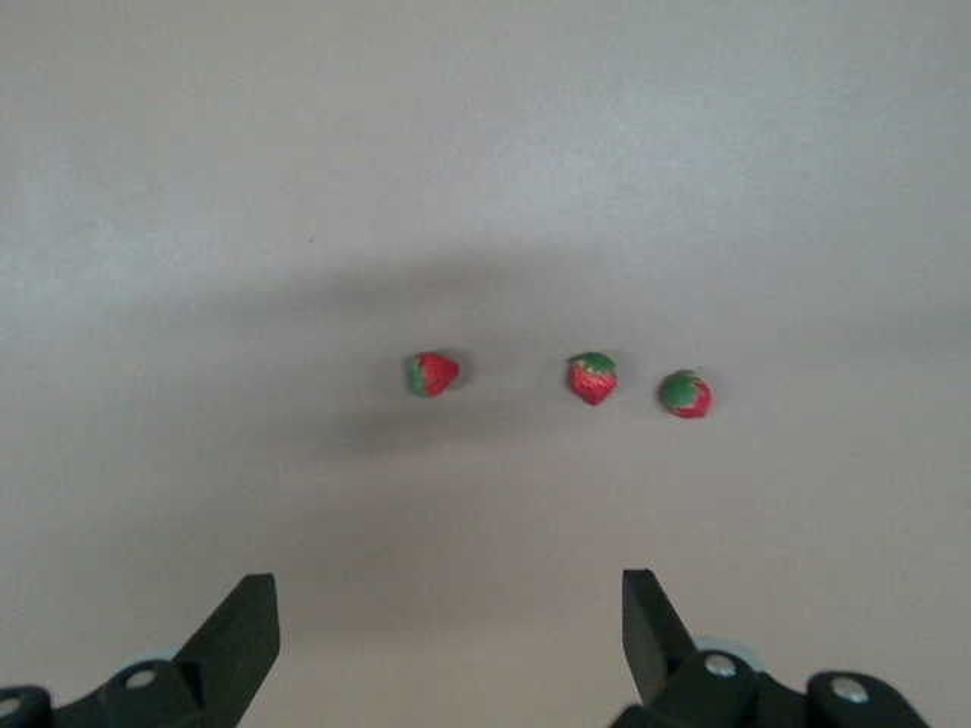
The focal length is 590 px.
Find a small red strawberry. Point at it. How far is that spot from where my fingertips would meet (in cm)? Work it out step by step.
Where the fingertips would meet: at (450, 580), depth: about 16.4 cm
Small red strawberry: at (592, 370), depth: about 40.1 cm
Forward = object depth - fingertip depth = 40.1 - 16.4 = 23.7 cm
Right of the fingertips: about 8.1 cm
Down from the fingertips: about -5.7 cm
Distance = sqrt(forward^2 + right^2 + down^2) = sqrt(23.7^2 + 8.1^2 + (-5.7)^2) = 25.7 cm
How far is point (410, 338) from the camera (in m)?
0.429
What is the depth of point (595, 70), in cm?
37.8
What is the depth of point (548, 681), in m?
0.490
